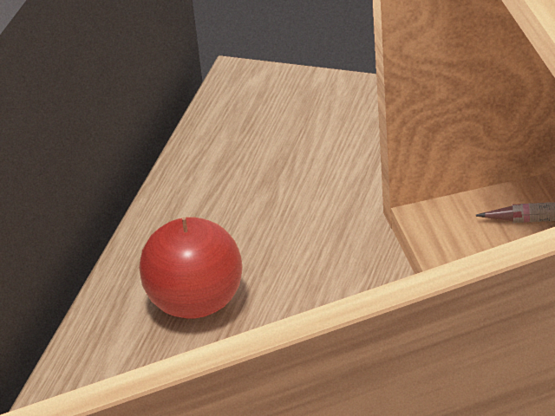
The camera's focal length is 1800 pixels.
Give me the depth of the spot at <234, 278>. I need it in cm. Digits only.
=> 111.0
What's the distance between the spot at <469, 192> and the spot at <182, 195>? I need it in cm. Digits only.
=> 19.7
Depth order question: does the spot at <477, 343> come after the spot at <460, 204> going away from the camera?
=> no
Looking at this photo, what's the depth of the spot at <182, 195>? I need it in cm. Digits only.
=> 123.1
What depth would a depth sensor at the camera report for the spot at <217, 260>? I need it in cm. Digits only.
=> 109.9
